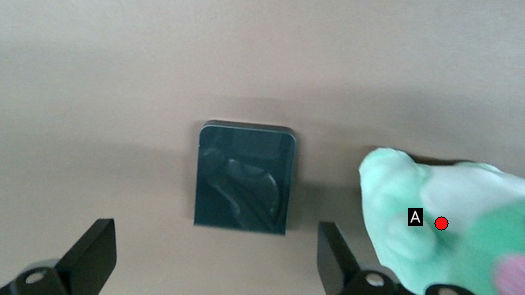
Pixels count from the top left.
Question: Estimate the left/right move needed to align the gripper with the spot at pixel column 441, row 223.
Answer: Right: 109 millimetres

